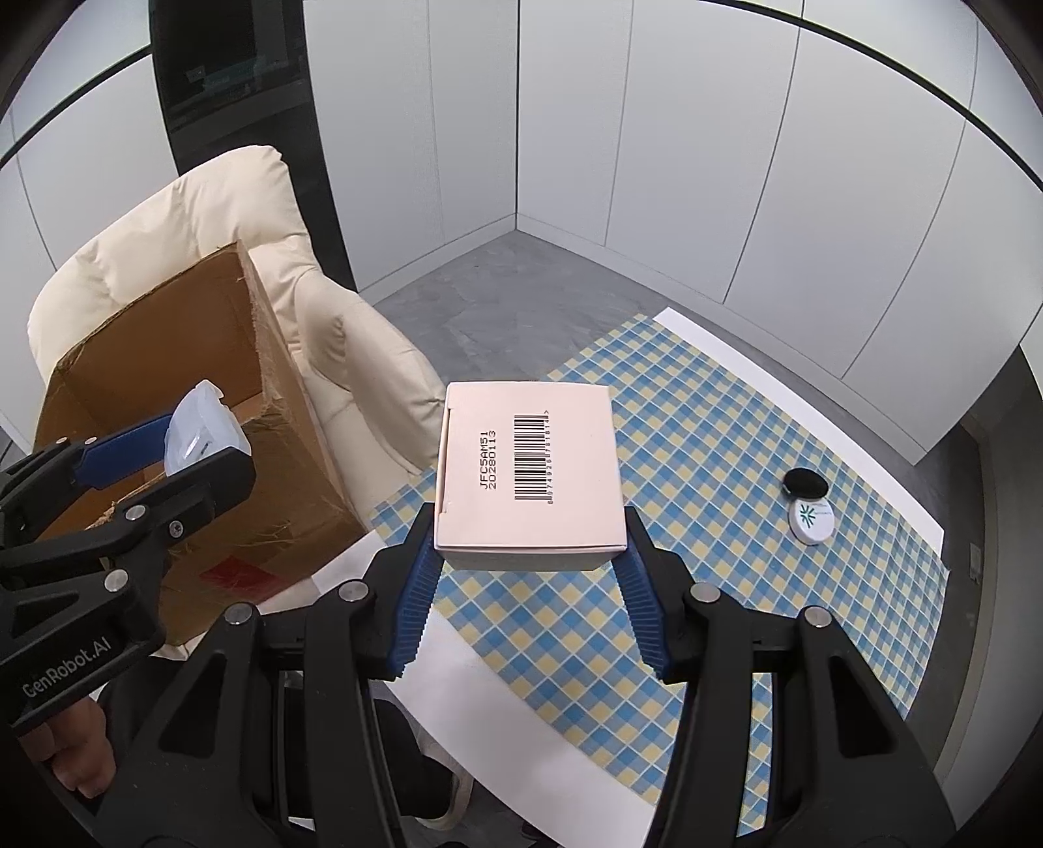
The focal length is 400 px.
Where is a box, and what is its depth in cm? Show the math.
Location: (527, 496)
Endpoints: (437, 474), (619, 478)
Apparent span = √((619 − 437)² + (478 − 474)²) = 182 px
True span ≈ 5.0 cm
Depth = focal length × true span ÷ apparent span = 400 × 5.0 ÷ 182 = 11.0 cm
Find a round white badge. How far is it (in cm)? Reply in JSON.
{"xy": [813, 519], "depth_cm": 31.3}
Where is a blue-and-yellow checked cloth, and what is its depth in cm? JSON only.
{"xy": [708, 451], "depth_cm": 38.2}
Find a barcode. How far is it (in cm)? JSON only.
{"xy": [530, 428], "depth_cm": 11.2}
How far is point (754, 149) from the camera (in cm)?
75.8
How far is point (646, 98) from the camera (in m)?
0.857
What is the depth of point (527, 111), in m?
1.141
